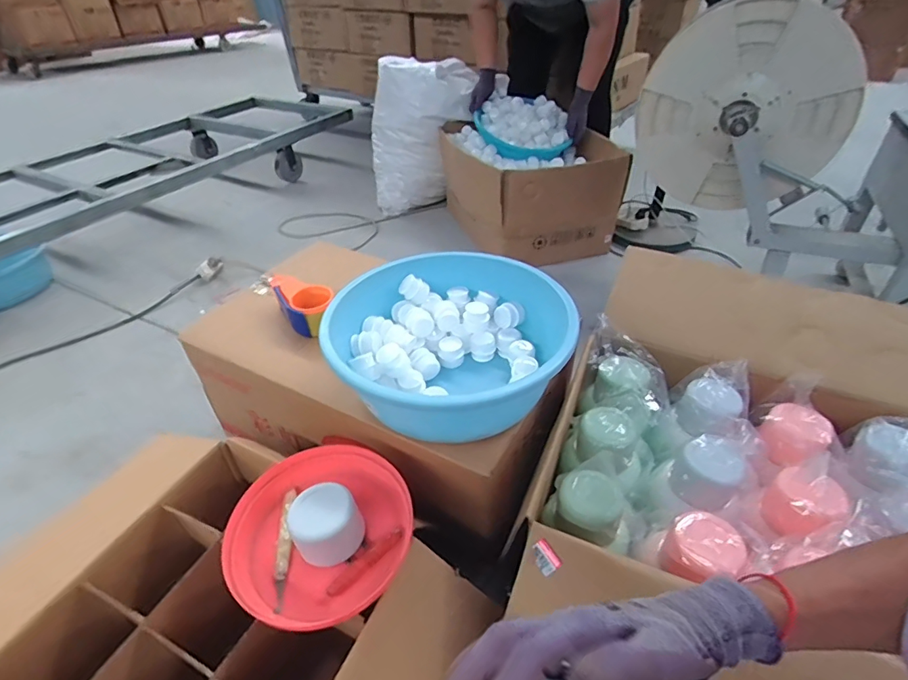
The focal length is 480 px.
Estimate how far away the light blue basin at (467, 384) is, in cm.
75.9
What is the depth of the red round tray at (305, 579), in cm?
62.7
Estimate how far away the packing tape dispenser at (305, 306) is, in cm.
92.4
